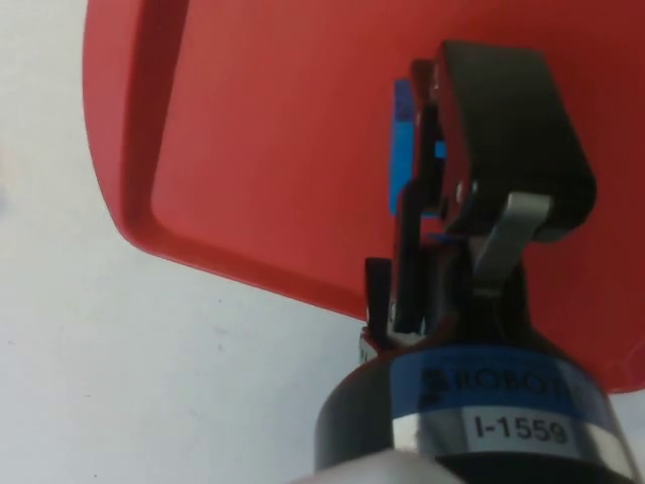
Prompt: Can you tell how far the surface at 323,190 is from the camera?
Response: The surface at 323,190 sits about 0.335 metres away.

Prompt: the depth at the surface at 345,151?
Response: About 0.319 metres from the camera.

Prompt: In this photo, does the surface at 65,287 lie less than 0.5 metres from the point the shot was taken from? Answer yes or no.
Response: yes

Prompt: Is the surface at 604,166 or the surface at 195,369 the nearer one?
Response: The surface at 604,166 is closest.

